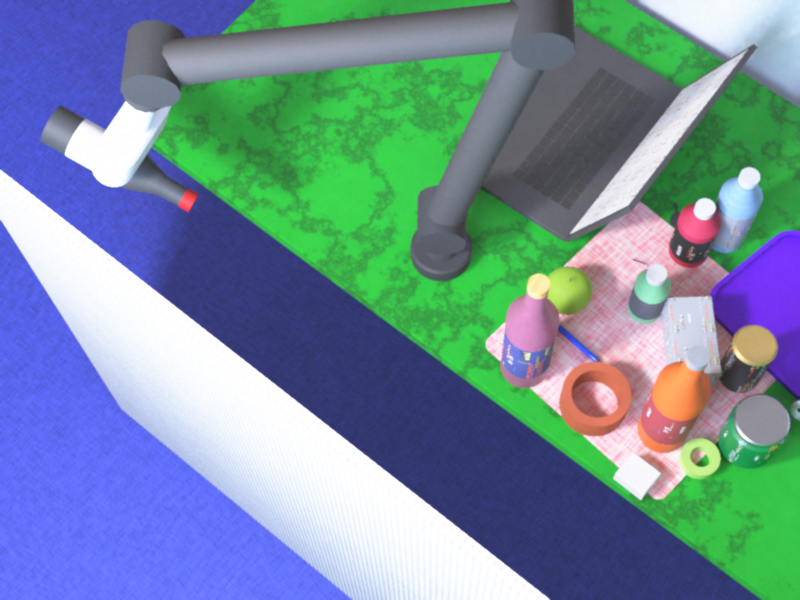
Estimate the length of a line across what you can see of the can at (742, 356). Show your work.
True size ≈ 6.3 cm
Endpoints: (728, 348), (766, 370)
Size in pixels = sqrt((766 - 728)^2 + (370 - 348)^2) = 44 px
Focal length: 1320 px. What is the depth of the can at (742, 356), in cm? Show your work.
Distance from the camera = focal length * true size / size in pixels = 1320 * 6.3 / 44 = 189.0 cm
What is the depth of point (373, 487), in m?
1.77
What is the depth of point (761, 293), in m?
2.10
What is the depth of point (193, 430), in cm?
247.6
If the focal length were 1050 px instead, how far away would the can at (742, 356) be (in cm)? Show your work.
Distance from the camera = focal length * true size / size in pixels = 1050 * 6.3 / 44 = 150.3 cm
